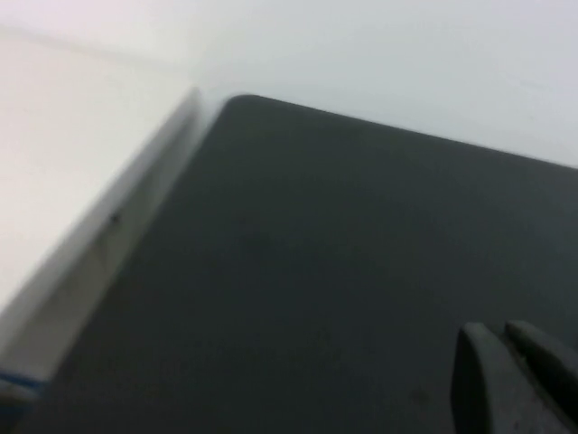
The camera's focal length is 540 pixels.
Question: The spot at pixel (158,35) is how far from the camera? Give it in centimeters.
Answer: 60.2 centimeters or so.

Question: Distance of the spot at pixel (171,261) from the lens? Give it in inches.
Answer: 15.7 inches from the camera.

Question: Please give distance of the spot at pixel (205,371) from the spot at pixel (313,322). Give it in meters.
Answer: Approximately 0.083 meters.

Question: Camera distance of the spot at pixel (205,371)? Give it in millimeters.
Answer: 330 millimeters from the camera.

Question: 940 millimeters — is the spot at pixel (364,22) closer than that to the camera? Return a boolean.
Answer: true

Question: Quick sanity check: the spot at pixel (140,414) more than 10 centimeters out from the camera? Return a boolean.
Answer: true

